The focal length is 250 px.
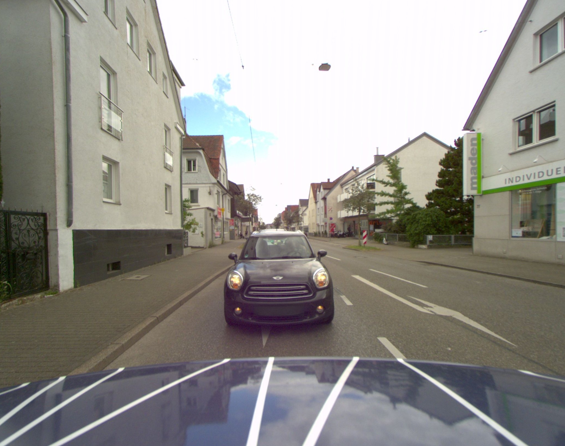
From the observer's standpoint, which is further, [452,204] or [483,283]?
[452,204]

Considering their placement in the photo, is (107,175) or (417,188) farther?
(417,188)

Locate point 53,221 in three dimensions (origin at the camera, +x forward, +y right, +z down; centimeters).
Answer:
(551, -527, -3)

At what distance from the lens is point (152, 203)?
10.4m

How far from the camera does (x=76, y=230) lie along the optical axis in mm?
6159

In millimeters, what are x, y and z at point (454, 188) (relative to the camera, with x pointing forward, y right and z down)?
(18088, 11873, -2364)

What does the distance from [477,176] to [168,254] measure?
16.0 meters

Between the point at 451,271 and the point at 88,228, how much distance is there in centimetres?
1264

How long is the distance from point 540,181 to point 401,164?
21.8 meters

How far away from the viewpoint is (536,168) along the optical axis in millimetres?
10642

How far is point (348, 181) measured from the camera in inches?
1622

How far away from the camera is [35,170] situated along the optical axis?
5.43 metres

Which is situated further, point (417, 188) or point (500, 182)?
point (417, 188)

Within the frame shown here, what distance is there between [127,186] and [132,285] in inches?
141

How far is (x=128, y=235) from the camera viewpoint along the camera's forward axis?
8550mm

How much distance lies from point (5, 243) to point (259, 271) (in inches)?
235

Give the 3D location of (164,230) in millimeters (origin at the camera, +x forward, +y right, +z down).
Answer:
(11628, -5653, 348)

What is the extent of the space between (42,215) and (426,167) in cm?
3485

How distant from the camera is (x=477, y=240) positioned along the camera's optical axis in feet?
43.8

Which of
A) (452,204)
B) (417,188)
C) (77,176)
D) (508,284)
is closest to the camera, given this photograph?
(77,176)

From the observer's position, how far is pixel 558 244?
32.0 ft

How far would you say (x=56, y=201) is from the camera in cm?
558

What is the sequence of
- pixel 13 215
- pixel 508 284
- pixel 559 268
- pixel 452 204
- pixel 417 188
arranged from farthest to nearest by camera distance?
1. pixel 417 188
2. pixel 452 204
3. pixel 559 268
4. pixel 508 284
5. pixel 13 215
